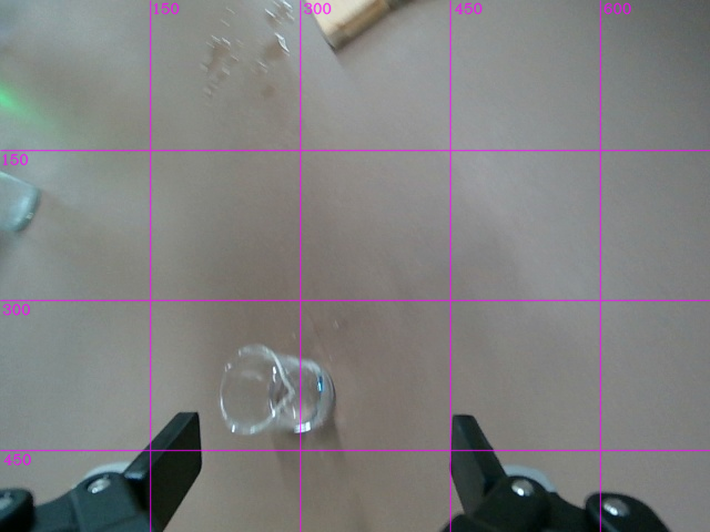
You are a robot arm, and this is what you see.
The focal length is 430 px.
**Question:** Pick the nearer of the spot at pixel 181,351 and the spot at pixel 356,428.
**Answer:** The spot at pixel 356,428.

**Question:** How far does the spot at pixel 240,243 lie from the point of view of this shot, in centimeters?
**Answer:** 37.2 centimetres.

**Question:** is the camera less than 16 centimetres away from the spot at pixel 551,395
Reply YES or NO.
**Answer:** NO.

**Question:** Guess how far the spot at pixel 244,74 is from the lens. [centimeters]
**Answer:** 45.0 centimetres.

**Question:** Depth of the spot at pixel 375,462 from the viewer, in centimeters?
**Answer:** 25.8 centimetres.

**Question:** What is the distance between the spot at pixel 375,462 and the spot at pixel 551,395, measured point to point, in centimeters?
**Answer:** 11.0 centimetres.

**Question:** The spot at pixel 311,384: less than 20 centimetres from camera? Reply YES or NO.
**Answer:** NO.

